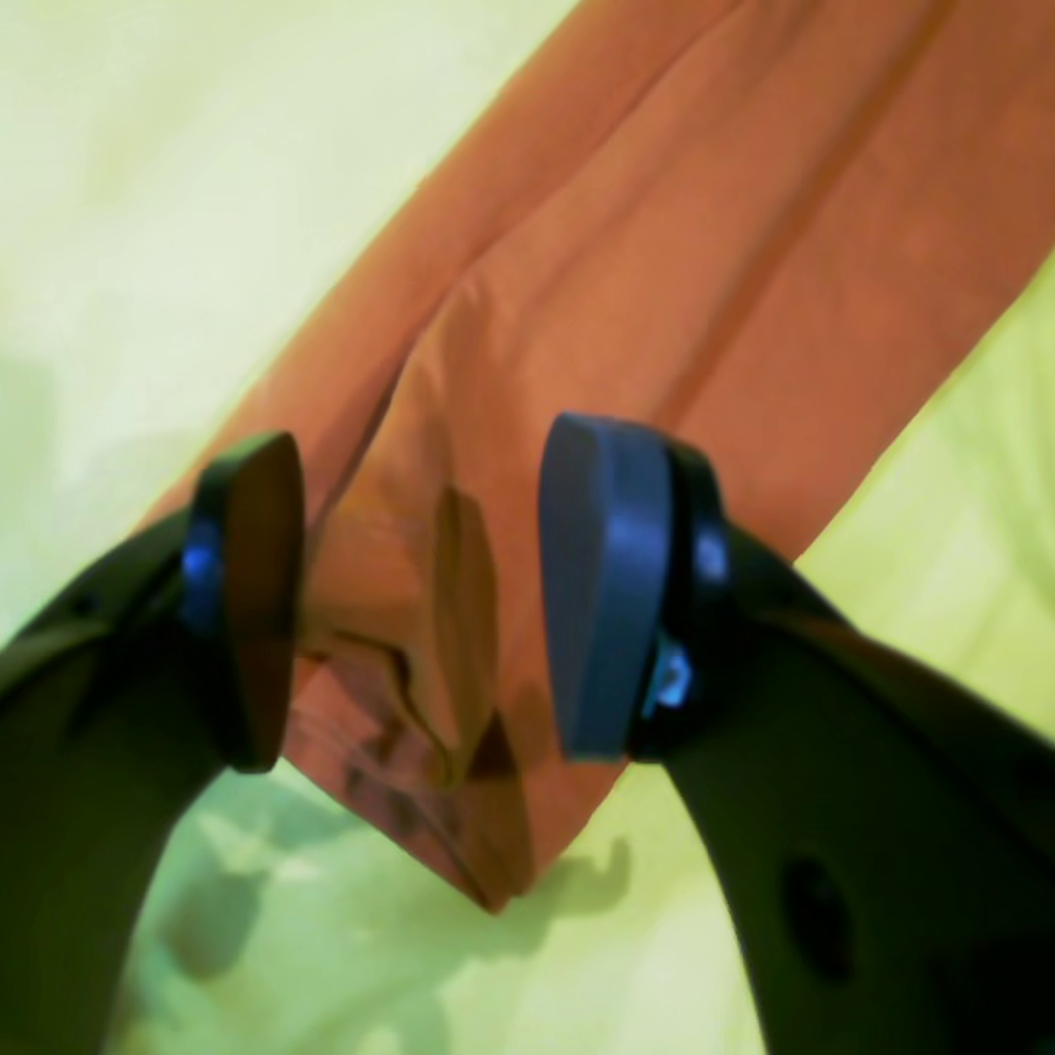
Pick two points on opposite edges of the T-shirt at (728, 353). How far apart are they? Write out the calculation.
Real size ~ 13.1 cm
Endpoints: (466, 139), (870, 469)
Apparent size = sqrt((870 - 466)**2 + (469 - 139)**2) = 522 px
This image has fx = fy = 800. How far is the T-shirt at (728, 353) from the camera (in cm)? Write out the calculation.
Depth = focal length * real size / apparent size = 800 * 13.1 / 522 = 20.1 cm
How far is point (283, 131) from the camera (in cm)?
16.9
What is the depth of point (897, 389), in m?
0.209
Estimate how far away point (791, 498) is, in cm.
20.3
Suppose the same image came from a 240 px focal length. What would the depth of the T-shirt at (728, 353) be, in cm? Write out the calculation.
Depth = focal length * real size / apparent size = 240 * 13.1 / 522 = 6.0 cm
